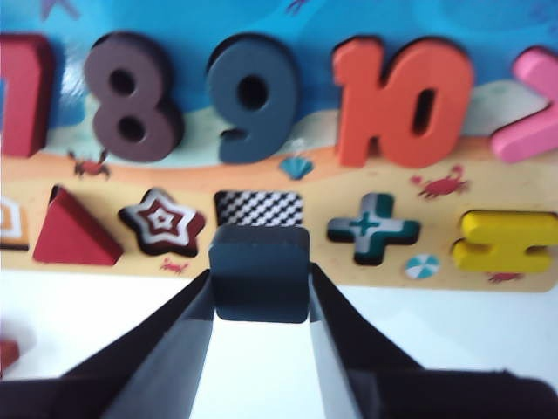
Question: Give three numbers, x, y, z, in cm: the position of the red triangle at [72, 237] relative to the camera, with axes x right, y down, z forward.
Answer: (-8.5, 1.2, 16.0)

